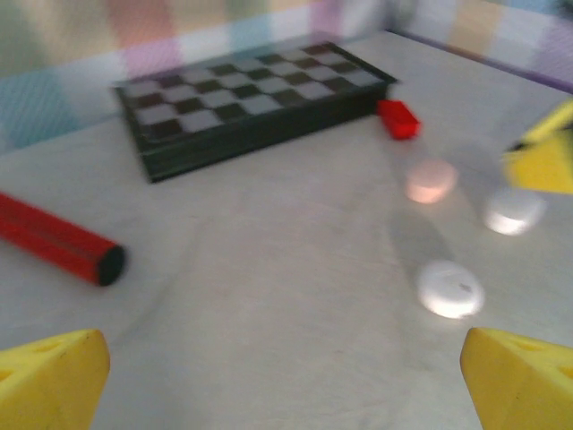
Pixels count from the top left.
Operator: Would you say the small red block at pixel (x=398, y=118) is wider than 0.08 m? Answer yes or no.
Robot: no
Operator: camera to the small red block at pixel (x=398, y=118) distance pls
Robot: Close to 45.0 cm.
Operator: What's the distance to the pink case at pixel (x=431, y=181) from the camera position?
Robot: 35.9 cm from the camera.
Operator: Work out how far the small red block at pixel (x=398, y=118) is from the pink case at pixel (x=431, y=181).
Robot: Around 12.7 cm.
